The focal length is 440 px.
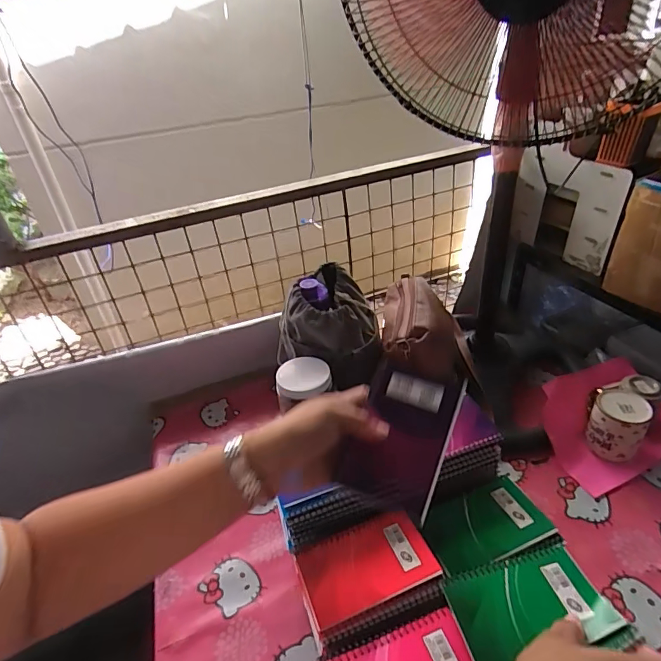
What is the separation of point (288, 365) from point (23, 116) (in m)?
1.66

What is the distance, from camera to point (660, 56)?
501mm

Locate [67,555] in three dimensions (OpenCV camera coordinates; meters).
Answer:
(-0.201, 0.172, 0.333)

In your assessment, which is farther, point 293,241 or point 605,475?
point 293,241

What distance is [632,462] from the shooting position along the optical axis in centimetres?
72.9

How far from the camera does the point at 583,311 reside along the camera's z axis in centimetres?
112.7

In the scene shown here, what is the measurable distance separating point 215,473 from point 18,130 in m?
2.00

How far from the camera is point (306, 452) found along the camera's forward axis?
1.231ft

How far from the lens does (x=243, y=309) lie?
0.95 m

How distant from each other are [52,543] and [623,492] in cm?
76.8

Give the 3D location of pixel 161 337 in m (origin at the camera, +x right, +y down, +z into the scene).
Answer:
(-0.352, 0.014, 0.910)

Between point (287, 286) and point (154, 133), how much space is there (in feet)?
5.12

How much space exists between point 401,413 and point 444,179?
75.0cm

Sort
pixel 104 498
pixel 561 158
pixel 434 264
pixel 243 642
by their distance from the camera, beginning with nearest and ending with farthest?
pixel 104 498
pixel 243 642
pixel 561 158
pixel 434 264

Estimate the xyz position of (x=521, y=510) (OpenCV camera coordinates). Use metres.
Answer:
(0.216, 0.204, 0.495)

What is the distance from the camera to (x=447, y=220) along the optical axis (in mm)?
1055

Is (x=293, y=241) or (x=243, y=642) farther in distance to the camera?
(x=293, y=241)

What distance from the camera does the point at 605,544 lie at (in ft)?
2.06

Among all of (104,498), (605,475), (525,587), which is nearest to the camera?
(104,498)

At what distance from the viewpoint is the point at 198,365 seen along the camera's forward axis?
37.56 inches

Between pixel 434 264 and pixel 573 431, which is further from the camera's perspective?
pixel 434 264

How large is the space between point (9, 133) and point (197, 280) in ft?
4.99

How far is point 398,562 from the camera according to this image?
0.45 meters
